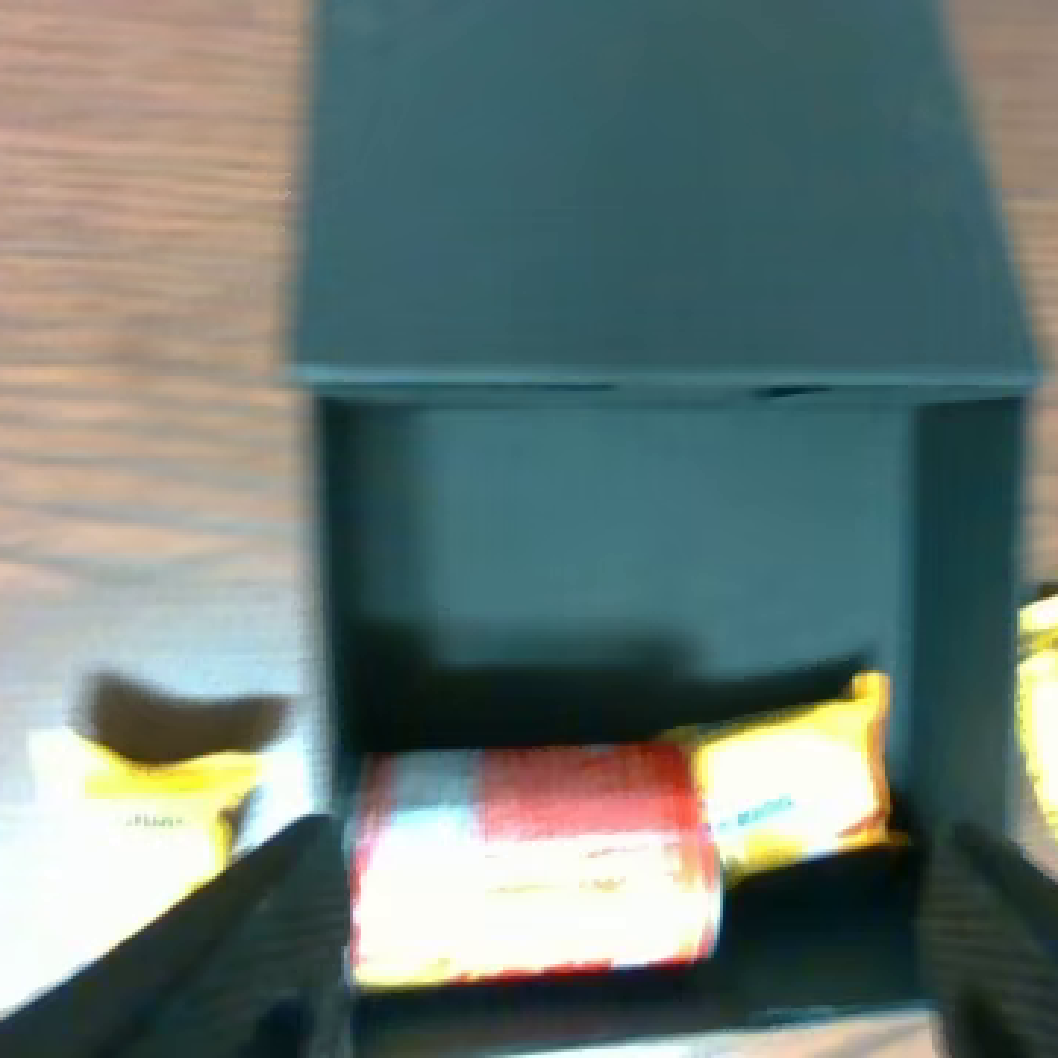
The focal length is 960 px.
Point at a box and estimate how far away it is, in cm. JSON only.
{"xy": [668, 362], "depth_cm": 24.2}
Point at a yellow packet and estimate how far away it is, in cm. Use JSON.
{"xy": [786, 765], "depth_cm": 31.2}
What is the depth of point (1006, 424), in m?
0.27
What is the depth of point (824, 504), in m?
0.34
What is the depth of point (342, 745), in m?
0.26
